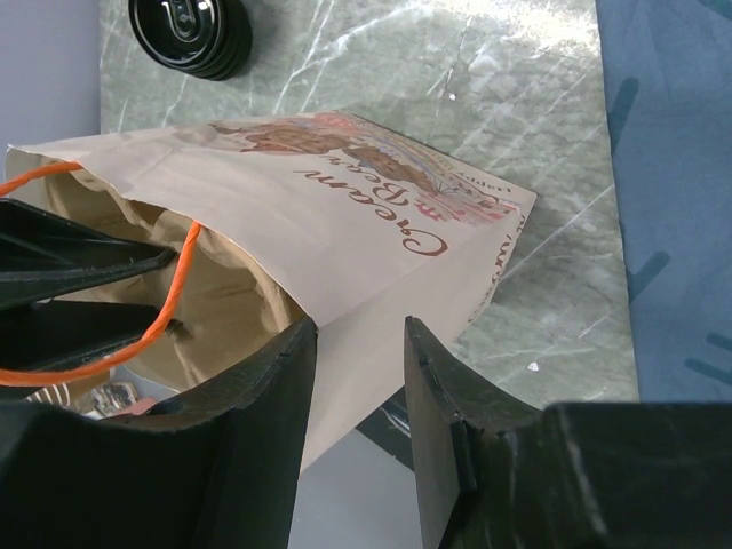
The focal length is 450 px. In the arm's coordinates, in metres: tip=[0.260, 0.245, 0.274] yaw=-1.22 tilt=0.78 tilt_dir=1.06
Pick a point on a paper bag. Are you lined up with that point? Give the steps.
Paper bag: pixel (339, 222)
Where the gripper would land if lowered vertically: (481, 253)
Gap right in the image ≈ -0.035 m
Gap up in the image ≈ 0.026 m
Image right, in the arm's axes = (cos(yaw), sin(yaw)) = (cos(-1.22), sin(-1.22)) = (0.344, -0.939)
Image up, in the arm's axes = (-sin(yaw), cos(yaw)) = (0.939, 0.344)
Move = gap right × image right + gap up × image up = -0.035 × (0.344, -0.939) + 0.026 × (0.939, 0.344) = (0.012, 0.042) m
New position = tip + move = (0.260, 0.245) + (0.012, 0.042) = (0.272, 0.287) m
Length of the move = √(0.012² + 0.042²) = 0.044 m
Lined up (within 0.02 m)? 0.044 ≥ 0.02, so no
